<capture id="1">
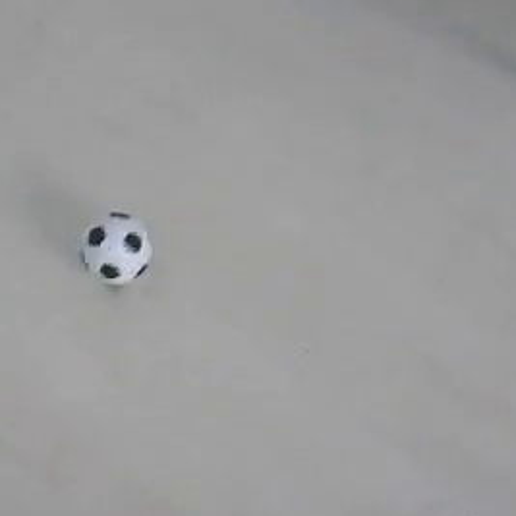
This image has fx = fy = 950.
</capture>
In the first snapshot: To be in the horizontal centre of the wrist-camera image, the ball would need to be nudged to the right.
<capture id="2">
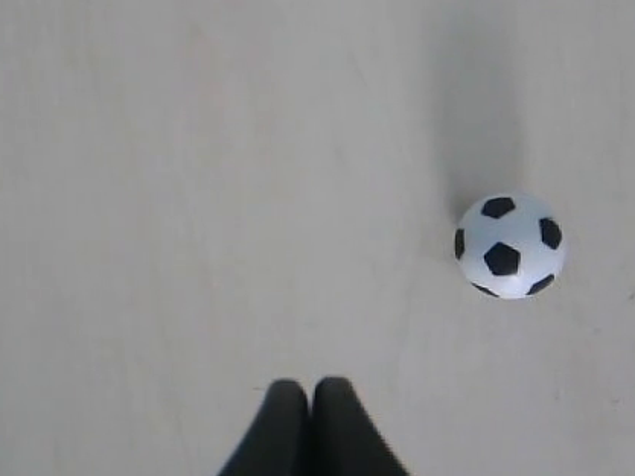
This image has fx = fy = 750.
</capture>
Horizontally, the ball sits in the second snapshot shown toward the right.
